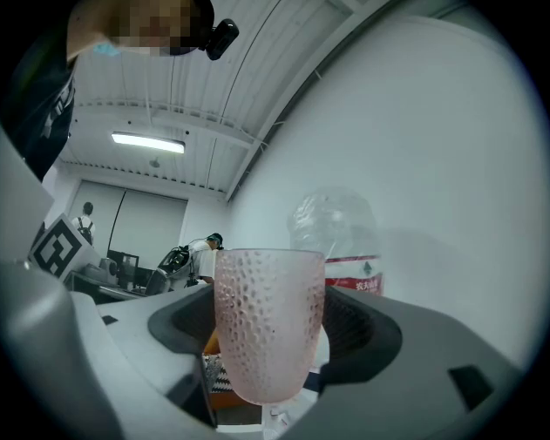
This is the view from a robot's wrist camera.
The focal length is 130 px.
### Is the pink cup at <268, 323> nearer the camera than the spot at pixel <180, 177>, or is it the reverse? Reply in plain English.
That would be the pink cup at <268, 323>.

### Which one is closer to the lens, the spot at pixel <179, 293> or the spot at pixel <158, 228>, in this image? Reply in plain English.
The spot at pixel <179, 293>, by the look of it.

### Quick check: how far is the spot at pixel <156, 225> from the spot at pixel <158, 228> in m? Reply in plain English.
Estimated: 0.09m.

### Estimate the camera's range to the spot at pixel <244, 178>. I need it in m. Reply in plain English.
2.19m, roughly.

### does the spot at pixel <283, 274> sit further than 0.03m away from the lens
yes

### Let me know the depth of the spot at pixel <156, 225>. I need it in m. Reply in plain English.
2.26m from the camera.

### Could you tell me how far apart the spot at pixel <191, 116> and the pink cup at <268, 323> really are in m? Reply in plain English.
Approximately 2.12m.

